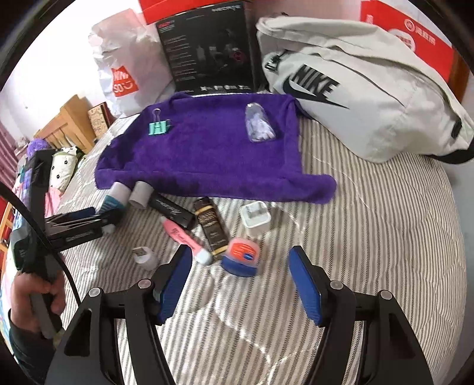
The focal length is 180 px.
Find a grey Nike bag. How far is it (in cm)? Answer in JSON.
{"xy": [370, 98], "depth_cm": 16.0}
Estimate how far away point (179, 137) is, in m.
0.305
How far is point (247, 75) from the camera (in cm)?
33.4
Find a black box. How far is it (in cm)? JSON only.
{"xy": [207, 50], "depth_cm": 29.1}
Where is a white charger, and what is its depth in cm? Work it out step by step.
Pixel: (255, 219)
Edges: (249, 203), (262, 233)
Apparent span = sqrt((262 - 249)**2 + (233 - 203)**2) = 33 px
Actual span ~ 3.6 cm
Distance = focal length * actual span / apparent span = 180 * 3.6 / 33 = 19.6 cm
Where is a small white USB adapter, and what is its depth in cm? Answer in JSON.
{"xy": [144, 255], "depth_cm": 17.6}
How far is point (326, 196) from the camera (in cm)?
19.4
